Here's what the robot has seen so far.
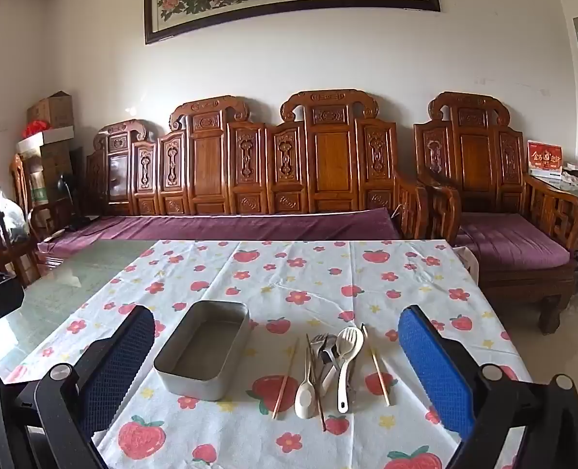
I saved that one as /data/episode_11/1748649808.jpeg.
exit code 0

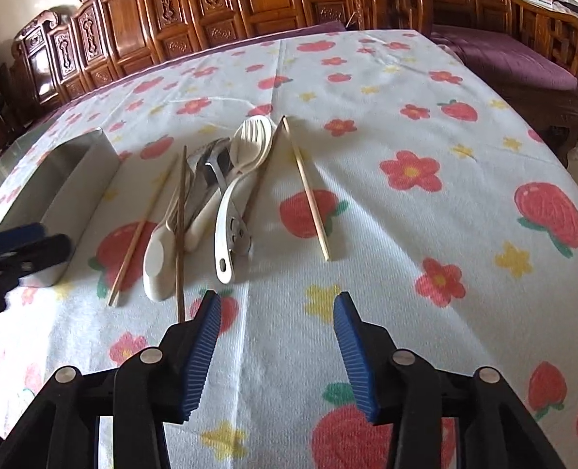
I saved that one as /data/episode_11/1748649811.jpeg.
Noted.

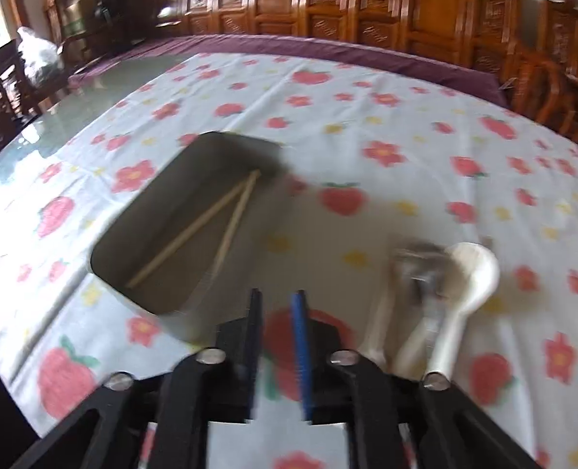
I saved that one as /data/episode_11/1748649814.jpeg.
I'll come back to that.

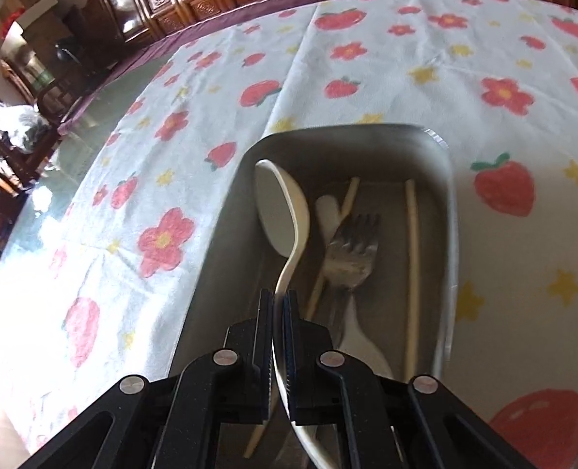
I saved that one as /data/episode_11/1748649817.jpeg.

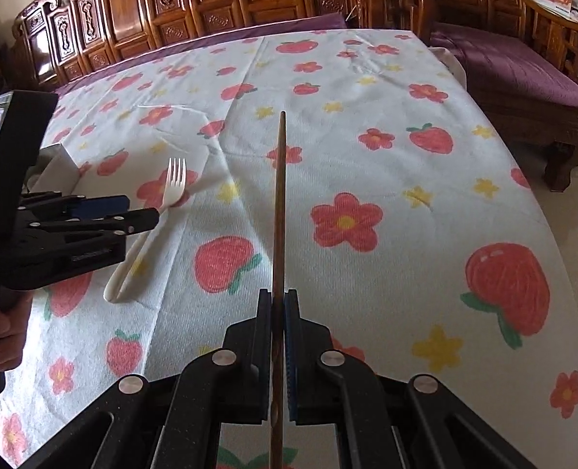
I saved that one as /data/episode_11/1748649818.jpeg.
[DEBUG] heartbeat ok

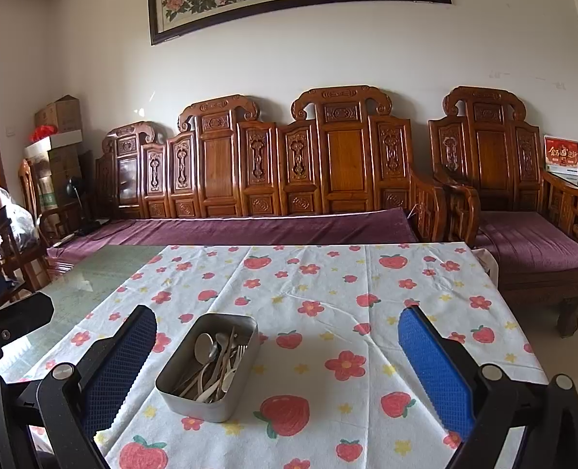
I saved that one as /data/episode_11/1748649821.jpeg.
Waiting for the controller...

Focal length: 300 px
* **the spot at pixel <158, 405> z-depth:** 40.6 centimetres.
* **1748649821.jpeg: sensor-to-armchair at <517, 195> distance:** 124.9 centimetres.
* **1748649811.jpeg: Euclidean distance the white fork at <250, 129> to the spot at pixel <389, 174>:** 14.3 centimetres.
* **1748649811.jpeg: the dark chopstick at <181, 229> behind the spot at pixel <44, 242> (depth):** 9.0 centimetres.
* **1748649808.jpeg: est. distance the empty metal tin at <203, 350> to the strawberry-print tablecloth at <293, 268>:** 35.6 centimetres.
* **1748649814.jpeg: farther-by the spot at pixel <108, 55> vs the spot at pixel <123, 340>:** 103.5 centimetres.
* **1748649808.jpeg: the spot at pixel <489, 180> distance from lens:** 135.6 centimetres.
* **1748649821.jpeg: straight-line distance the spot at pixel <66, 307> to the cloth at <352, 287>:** 80.7 centimetres.
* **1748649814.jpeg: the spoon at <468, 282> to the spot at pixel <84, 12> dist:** 214.8 centimetres.
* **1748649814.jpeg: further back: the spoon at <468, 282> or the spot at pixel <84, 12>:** The spot at pixel <84, 12>.
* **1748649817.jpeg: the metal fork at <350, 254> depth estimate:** 16.2 centimetres.
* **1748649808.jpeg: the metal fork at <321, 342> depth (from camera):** 51.7 centimetres.
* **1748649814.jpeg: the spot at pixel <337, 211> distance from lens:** 31.3 centimetres.
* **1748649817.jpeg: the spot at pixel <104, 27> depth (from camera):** 116.1 centimetres.
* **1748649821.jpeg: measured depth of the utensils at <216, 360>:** 48.3 centimetres.
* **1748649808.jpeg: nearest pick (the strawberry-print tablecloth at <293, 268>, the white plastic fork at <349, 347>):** The white plastic fork.
